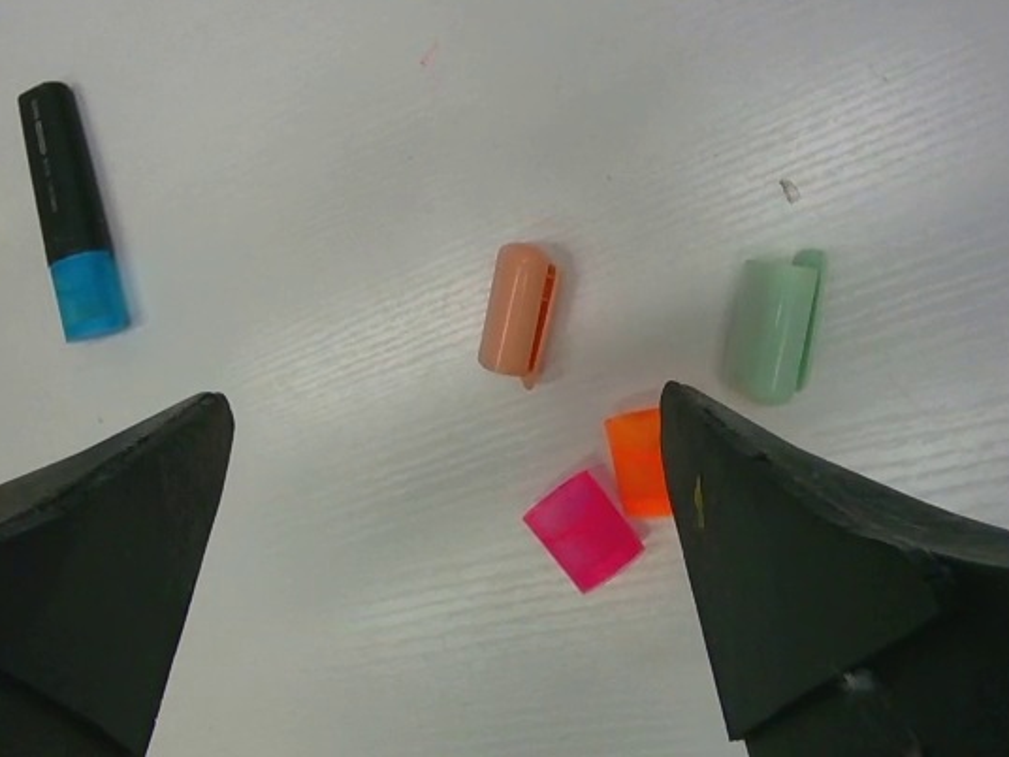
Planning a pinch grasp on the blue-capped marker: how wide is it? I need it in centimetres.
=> My estimate is 2.4cm.
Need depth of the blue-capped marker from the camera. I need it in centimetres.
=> Around 29.1cm.
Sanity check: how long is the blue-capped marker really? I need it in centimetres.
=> 10.4cm or so.
